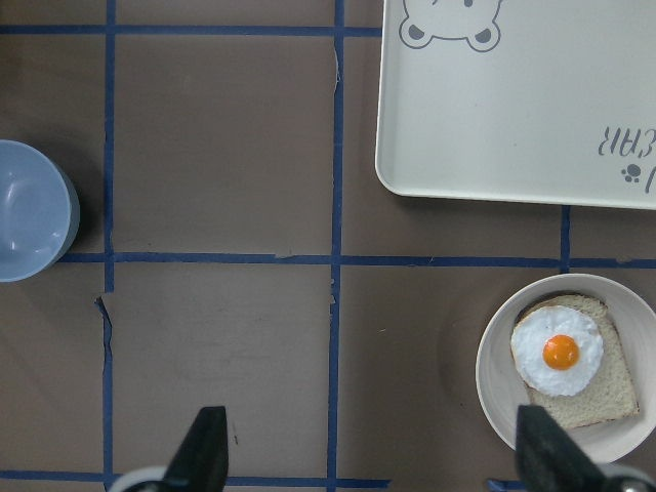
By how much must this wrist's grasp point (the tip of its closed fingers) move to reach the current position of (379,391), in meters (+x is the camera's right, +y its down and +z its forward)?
(0.040, 0.095, 0.345)

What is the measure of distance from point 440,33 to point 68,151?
410mm

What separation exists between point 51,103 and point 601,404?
0.650 metres

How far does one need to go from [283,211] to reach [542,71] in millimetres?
308

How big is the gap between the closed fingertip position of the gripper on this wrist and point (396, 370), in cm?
35.7

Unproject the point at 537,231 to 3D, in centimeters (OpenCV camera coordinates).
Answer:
(21.8, -1.8, 50.0)

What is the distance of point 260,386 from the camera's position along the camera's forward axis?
0.506 metres

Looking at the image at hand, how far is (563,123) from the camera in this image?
496 mm

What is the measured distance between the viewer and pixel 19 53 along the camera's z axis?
50.0 cm

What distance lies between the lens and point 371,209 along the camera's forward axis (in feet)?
1.645

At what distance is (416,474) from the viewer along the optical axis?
507mm

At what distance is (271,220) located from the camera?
1.649 feet

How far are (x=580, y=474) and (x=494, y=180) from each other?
42.2cm

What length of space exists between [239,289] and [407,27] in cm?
32.6

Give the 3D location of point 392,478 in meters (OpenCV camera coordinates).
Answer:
(0.065, 0.246, 0.508)

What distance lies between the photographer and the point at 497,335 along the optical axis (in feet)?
1.607

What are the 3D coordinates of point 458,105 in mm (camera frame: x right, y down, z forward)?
(134, -149, 496)

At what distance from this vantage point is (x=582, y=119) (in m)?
0.496

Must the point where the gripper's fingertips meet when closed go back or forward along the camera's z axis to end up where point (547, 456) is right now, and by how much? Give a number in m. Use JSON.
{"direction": "back", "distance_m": 0.036}

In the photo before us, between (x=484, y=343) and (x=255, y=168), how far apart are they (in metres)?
0.296

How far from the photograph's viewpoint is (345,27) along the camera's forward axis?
19.57 inches

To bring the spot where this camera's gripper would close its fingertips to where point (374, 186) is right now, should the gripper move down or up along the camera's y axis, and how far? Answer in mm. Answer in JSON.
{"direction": "up", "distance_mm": 123}
